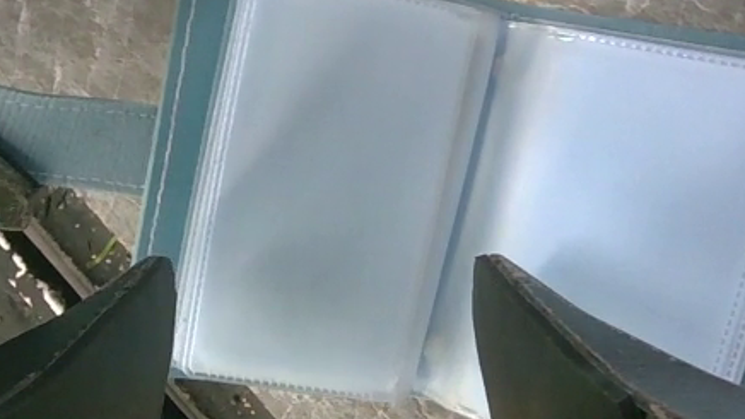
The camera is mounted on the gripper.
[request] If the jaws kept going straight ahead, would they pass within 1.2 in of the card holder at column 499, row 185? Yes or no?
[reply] no
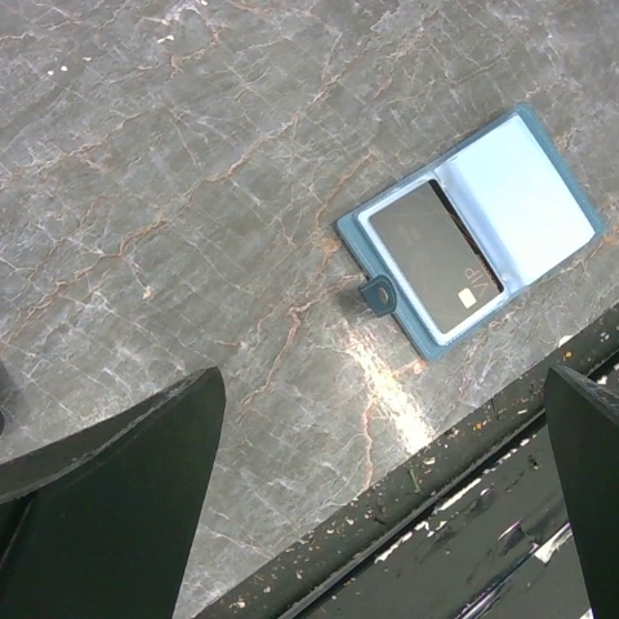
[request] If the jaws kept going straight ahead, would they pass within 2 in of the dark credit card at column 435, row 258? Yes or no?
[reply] no
